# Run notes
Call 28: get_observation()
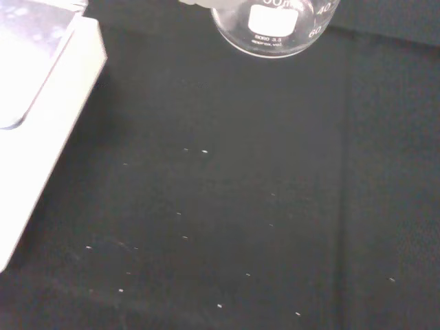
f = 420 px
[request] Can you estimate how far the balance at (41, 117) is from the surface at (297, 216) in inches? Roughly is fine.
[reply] roughly 9 inches
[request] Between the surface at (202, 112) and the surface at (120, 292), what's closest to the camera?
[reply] the surface at (120, 292)
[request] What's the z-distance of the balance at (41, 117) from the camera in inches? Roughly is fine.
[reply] roughly 13 inches
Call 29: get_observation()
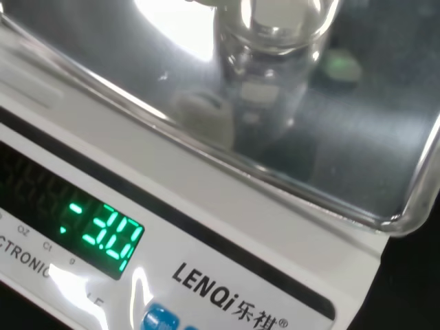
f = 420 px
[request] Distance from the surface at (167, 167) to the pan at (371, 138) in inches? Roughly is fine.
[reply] roughly 3 inches
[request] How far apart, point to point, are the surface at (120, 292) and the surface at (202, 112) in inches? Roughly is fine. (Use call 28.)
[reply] roughly 7 inches
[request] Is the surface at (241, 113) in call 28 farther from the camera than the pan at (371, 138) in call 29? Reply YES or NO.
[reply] YES
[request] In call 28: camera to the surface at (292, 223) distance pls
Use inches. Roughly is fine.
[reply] roughly 14 inches
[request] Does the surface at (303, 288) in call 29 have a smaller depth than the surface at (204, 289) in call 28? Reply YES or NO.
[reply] YES
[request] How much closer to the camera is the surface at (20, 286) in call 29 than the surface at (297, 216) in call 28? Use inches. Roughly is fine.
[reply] 8 inches
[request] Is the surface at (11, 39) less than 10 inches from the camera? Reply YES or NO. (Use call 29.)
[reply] YES
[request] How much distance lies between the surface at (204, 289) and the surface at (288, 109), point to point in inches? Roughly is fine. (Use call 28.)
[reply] roughly 8 inches
